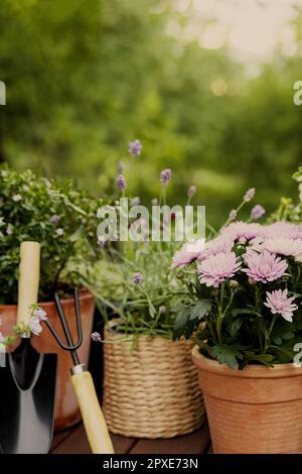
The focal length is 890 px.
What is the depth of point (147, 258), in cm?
143.0
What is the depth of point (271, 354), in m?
1.218
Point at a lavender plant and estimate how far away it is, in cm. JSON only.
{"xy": [137, 269], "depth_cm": 140.5}
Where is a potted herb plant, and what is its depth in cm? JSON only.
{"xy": [144, 337], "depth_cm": 136.7}
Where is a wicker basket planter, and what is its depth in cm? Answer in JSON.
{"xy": [150, 386], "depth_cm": 137.3}
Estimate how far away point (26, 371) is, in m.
1.373
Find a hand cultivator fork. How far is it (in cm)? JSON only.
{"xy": [83, 383], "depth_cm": 121.2}
